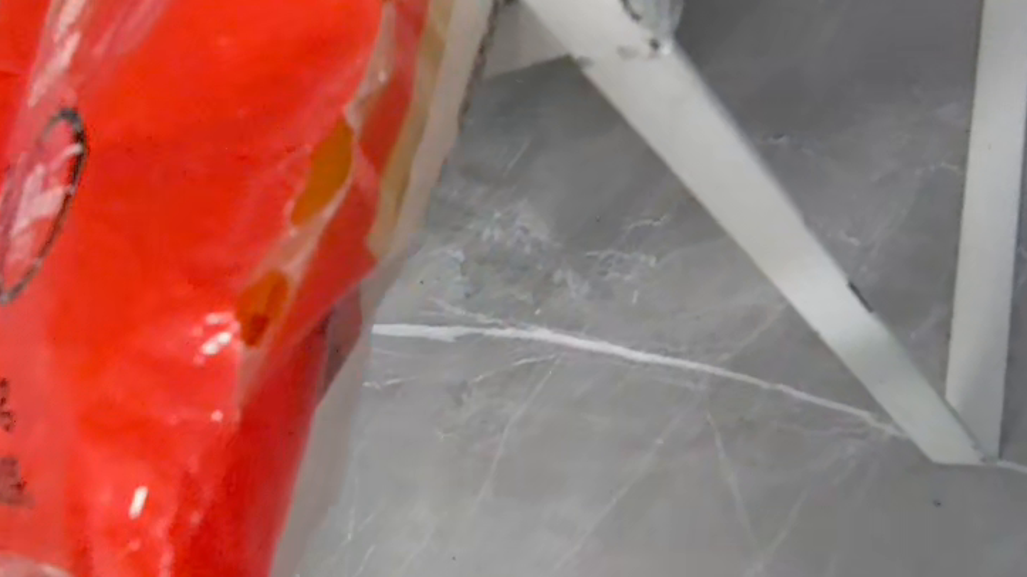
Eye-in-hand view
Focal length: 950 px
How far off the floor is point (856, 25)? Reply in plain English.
Its height is 0 centimeters.
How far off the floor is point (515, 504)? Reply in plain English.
It's 0 centimeters up.
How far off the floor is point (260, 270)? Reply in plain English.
It's 18 centimeters up.
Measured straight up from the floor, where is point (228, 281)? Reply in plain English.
It's 18 centimeters up.
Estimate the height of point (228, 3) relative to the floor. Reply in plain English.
Its height is 19 centimeters.
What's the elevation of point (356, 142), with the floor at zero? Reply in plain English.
It's 18 centimeters up.
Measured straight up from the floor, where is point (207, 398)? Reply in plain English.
Its height is 18 centimeters.
